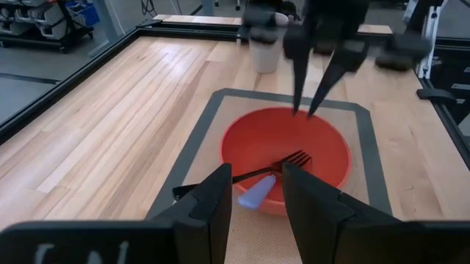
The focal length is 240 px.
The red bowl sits 34.4 centimeters from the camera.
